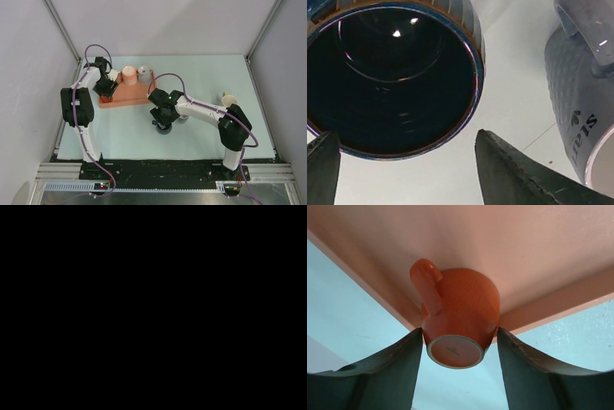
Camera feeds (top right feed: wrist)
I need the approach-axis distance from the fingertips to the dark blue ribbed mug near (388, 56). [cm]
6.0 cm.

